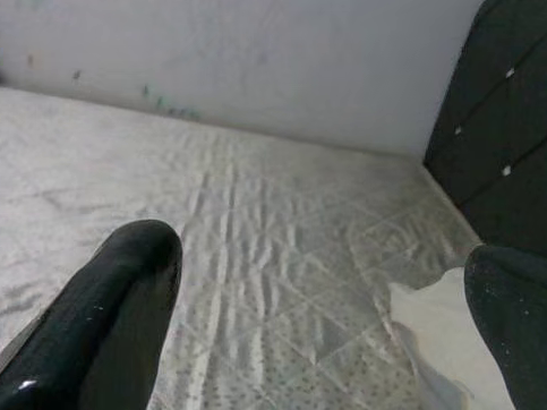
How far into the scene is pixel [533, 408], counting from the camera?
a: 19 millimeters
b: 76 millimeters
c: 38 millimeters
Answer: b
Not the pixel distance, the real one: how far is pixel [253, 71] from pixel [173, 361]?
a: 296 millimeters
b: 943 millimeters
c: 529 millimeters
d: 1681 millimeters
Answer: b
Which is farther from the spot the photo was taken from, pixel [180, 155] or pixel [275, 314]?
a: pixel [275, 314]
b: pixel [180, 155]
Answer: b
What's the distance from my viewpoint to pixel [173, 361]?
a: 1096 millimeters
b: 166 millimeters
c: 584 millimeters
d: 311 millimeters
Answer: c
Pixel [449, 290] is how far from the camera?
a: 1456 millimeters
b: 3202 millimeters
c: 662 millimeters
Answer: c
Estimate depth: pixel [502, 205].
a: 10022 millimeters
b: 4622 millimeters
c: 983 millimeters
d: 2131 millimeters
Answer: c
